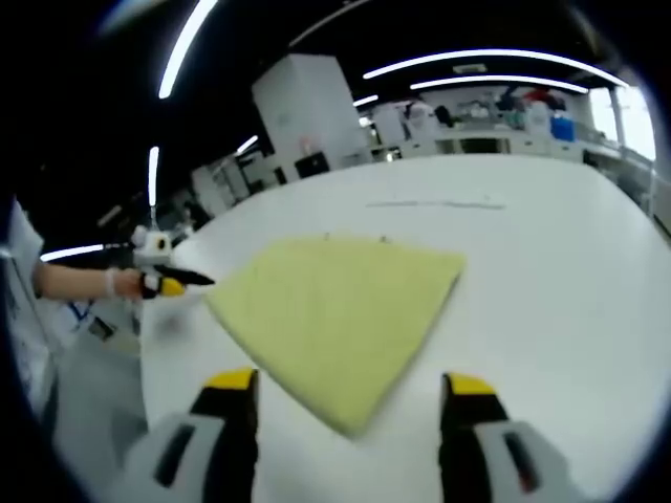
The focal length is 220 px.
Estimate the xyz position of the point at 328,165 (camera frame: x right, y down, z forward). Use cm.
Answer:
(-22.2, -137.2, 261.5)

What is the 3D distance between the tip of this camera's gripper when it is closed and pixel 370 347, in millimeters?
45

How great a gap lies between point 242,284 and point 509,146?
2.37 m

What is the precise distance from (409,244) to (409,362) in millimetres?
178

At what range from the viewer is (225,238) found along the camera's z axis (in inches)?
28.10

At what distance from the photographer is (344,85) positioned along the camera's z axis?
8.274 ft

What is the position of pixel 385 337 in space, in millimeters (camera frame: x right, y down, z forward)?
(32, 55, 173)

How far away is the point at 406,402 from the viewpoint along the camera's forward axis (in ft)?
0.41

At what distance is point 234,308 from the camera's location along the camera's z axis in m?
0.29

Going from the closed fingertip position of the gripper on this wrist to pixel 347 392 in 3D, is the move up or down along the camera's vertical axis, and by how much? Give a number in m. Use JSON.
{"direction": "down", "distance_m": 0.035}

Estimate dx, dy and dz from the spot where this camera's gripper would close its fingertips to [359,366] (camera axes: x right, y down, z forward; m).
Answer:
(-0.001, 0.019, 0.033)

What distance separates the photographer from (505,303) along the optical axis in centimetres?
16.0

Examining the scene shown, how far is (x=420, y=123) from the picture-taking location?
6.088ft

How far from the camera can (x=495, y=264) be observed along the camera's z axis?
20.3 centimetres

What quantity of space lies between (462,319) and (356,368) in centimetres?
9.8

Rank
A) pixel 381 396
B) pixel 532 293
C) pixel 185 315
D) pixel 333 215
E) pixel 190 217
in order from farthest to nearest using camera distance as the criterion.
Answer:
pixel 190 217, pixel 333 215, pixel 185 315, pixel 532 293, pixel 381 396

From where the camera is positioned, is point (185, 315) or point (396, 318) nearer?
point (396, 318)

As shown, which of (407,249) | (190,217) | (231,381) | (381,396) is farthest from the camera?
(190,217)

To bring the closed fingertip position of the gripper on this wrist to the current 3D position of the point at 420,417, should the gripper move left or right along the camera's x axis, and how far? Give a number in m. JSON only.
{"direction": "right", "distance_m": 0.038}

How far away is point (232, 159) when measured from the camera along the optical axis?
509.1 cm

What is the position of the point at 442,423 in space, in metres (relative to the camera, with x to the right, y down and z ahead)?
(0.043, 0.068, 0.073)

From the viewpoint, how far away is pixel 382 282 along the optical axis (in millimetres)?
235

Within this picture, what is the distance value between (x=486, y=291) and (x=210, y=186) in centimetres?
654.6

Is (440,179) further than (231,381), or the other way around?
(440,179)

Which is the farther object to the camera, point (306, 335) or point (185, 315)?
point (185, 315)

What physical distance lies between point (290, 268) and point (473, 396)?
0.30 metres

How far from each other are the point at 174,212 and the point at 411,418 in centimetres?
643.1
